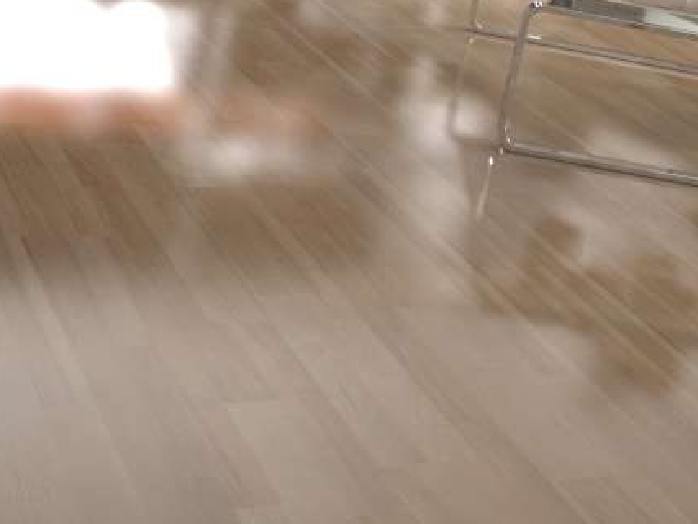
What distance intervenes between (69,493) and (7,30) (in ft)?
3.83

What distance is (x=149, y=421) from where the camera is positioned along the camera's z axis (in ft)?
4.14

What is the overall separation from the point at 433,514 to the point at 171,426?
0.23 metres

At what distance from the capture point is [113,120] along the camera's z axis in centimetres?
189

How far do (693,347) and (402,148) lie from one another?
0.57 metres

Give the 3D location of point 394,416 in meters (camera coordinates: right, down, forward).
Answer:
(0.04, 0.13, 1.34)

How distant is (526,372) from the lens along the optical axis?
4.80 feet

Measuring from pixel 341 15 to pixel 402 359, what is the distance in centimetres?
130

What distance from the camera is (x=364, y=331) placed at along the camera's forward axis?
1.48m

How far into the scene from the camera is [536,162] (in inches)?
80.7

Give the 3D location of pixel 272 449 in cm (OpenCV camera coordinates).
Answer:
(-6, 15, 126)

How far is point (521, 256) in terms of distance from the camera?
1.73 metres

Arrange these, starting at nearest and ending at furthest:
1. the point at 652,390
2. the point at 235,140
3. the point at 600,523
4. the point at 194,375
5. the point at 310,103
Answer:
1. the point at 600,523
2. the point at 194,375
3. the point at 652,390
4. the point at 235,140
5. the point at 310,103

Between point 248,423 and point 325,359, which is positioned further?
point 325,359

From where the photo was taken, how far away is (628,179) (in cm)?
206

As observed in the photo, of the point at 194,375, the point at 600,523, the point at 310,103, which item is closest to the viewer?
the point at 600,523

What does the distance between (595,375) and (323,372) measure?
0.28 metres

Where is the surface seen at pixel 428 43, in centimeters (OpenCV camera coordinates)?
(14, -38, 255)

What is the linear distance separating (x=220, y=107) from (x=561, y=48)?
0.91m

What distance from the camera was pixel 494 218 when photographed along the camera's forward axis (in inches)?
71.7

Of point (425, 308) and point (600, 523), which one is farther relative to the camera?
point (425, 308)

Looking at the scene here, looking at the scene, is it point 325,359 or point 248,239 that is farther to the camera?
point 248,239

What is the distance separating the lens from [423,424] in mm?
1335
